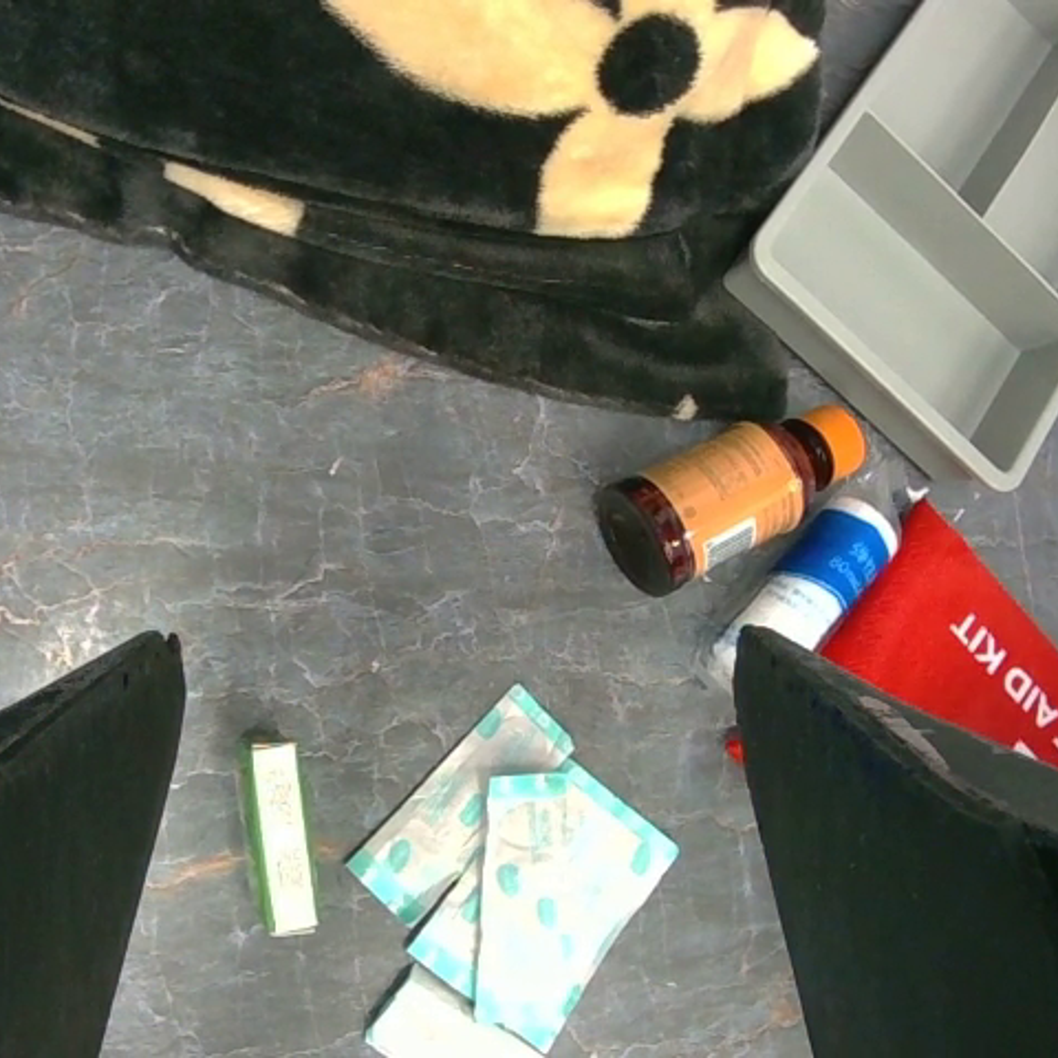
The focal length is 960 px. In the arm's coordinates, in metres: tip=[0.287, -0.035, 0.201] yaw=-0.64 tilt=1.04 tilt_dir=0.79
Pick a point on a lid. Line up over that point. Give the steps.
Lid: at (832, 419)
Spot straight below the gripper: (325, 661)
Gap right in the image: about 0.182 m
Gap up in the image: about 0.088 m
Image right, in the arm's axes = (cos(yaw), sin(yaw)) = (cos(-0.64), sin(-0.64)) = (0.802, -0.597)
Image up, in the arm's axes = (-sin(yaw), cos(yaw)) = (0.597, 0.802)
Move = gap right * image right + gap up * image up = 0.182 * (0.802, -0.597) + 0.088 * (0.597, 0.802) = (0.199, -0.038) m
Target = tip + move = (0.287, -0.035) + (0.199, -0.038) = (0.486, -0.073) m
Length of the move = sqrt(0.199^2 + (-0.038)^2) = 0.203 m
Lined up before the move (within 0.02 m)? 0.203 >= 0.02, so no
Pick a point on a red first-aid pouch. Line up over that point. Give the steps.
Red first-aid pouch: at (942, 640)
Spot straight below the gripper: (325, 661)
Gap right in the image: about 0.239 m
Gap up in the image: about 0.007 m
Image right, in the arm's axes = (cos(yaw), sin(yaw)) = (cos(-0.64), sin(-0.64)) = (0.802, -0.597)
Image up, in the arm's axes = (-sin(yaw), cos(yaw)) = (0.597, 0.802)
Move = gap right * image right + gap up * image up = 0.239 * (0.802, -0.597) + 0.007 * (0.597, 0.802) = (0.196, -0.137) m
Target = tip + move = (0.287, -0.035) + (0.196, -0.137) = (0.483, -0.172) m
Length of the move = sqrt(0.196^2 + (-0.137)^2) = 0.239 m
Lined up before the move (within 0.02 m)? 0.239 >= 0.02, so no
